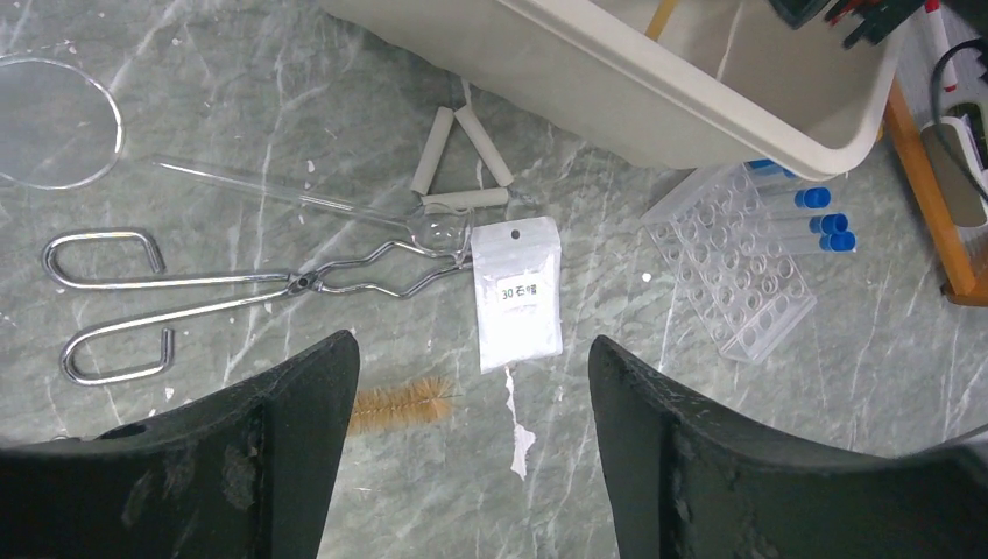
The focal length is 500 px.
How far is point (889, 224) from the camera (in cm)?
45.7
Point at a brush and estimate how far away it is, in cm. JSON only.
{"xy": [393, 408], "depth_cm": 29.4}
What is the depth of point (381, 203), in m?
0.300
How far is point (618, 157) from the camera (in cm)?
35.6
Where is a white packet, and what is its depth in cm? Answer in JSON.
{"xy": [516, 249], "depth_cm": 30.7}
